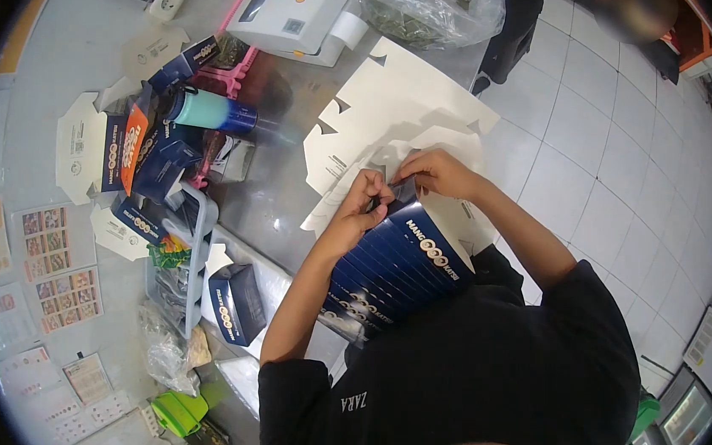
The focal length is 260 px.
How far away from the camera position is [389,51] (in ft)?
1.439

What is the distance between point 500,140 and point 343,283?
47.39 inches

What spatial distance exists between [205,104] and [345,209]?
38.3 cm

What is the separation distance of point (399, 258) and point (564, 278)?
0.822ft

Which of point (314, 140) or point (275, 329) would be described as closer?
point (275, 329)

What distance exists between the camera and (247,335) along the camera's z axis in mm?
527

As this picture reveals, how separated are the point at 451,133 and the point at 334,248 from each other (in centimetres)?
25.4

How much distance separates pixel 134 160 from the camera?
14.62 inches

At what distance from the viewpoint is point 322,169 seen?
52.5 cm

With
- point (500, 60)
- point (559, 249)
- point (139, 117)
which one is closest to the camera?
point (559, 249)

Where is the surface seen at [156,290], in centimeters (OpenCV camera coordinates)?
(-73.9, 24.7, 73.1)

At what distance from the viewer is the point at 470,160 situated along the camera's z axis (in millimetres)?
1216

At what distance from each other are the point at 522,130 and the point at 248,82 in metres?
1.278

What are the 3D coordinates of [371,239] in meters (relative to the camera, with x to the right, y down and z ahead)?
(0.021, 0.023, 0.348)

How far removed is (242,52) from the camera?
554mm

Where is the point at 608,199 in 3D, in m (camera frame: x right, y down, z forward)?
(1.440, -0.137, 0.953)

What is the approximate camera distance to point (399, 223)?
33.4cm

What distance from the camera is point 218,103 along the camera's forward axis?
46.0 centimetres

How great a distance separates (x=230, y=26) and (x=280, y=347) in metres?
0.597

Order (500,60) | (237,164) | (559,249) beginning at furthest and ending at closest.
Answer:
1. (500,60)
2. (237,164)
3. (559,249)

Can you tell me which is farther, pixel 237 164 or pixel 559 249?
pixel 237 164

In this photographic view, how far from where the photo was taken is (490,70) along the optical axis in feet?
3.407
